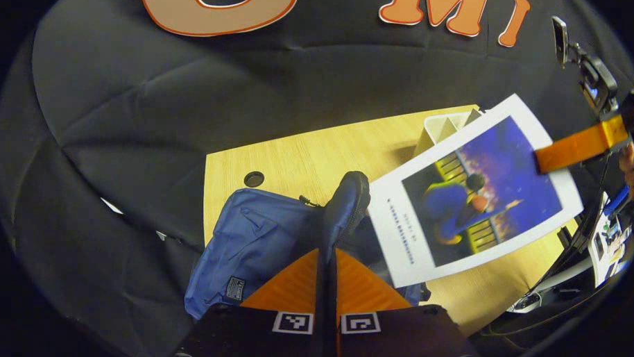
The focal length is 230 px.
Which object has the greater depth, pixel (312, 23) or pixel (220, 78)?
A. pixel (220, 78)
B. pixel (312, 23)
A
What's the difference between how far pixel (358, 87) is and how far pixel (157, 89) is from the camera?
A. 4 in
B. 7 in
B
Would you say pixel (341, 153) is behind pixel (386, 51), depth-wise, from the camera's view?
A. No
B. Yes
B
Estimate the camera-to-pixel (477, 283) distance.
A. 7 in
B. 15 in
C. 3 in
B
